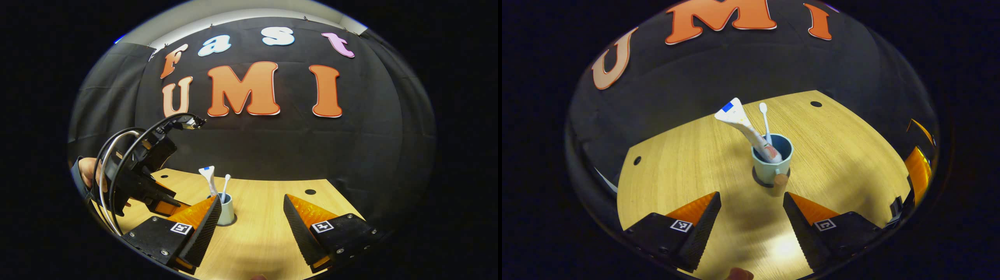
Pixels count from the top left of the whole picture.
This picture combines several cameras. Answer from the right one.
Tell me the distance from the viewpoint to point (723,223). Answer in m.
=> About 0.208 meters.
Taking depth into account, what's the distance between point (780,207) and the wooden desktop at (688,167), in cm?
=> Looks like 27.1 centimeters.
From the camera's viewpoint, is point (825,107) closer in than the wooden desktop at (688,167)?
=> Nope.
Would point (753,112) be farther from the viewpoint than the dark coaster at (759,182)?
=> Yep.
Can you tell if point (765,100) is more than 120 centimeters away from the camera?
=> Nope.
